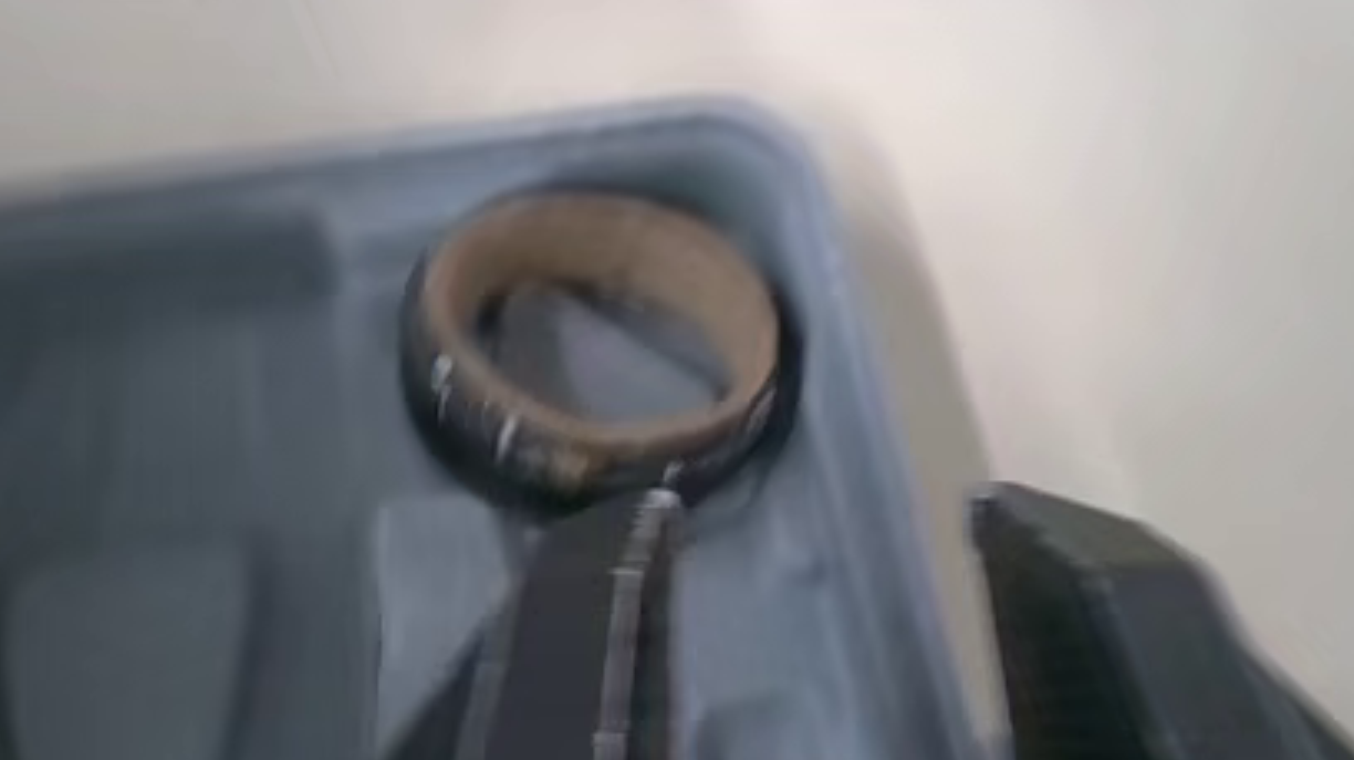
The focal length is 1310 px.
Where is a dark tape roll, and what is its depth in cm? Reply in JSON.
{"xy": [618, 247], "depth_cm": 15.1}
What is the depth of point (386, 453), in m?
0.15
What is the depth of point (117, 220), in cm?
14.4
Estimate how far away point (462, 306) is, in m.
0.15
